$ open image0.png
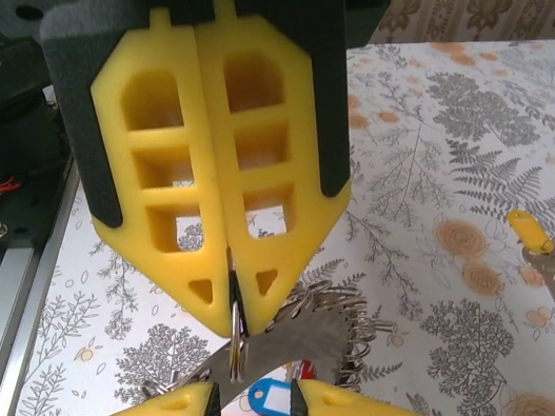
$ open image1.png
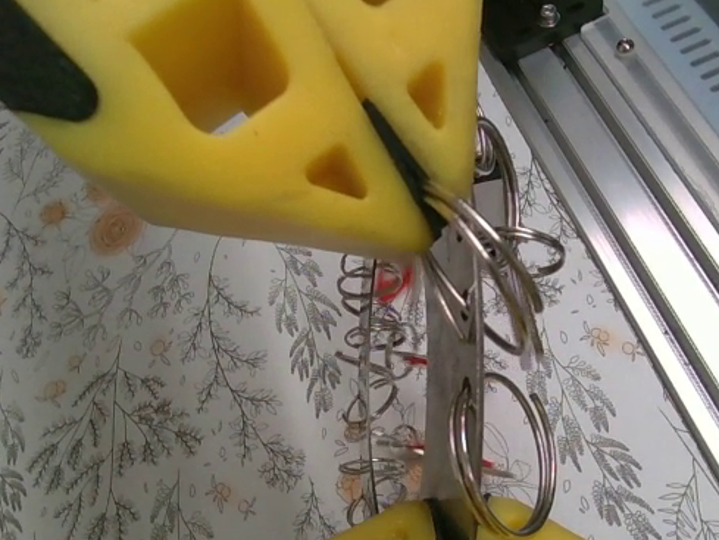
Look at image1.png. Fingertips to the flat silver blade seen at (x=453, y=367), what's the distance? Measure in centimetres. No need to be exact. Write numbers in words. Three centimetres.
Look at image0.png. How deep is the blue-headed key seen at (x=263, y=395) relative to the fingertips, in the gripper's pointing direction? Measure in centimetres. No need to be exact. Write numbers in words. Eleven centimetres.
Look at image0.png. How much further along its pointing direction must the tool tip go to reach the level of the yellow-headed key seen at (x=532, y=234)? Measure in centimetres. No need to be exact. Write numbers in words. Twenty-three centimetres.
